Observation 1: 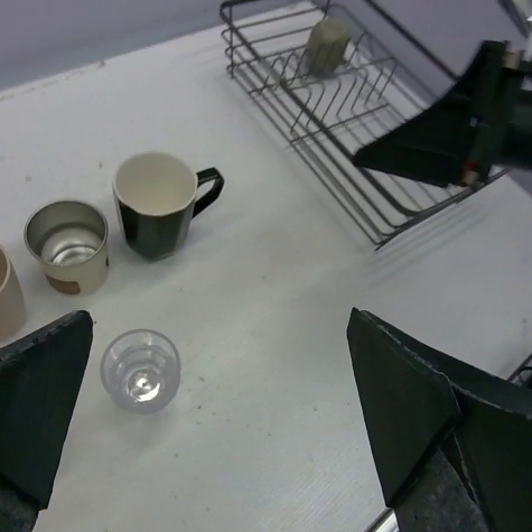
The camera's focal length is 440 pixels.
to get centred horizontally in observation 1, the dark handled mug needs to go right.
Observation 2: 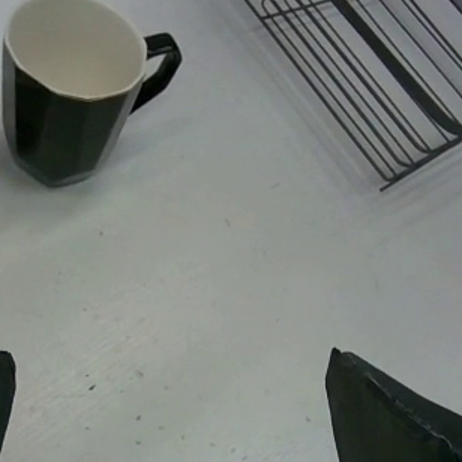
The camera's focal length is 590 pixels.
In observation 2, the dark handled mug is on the left.
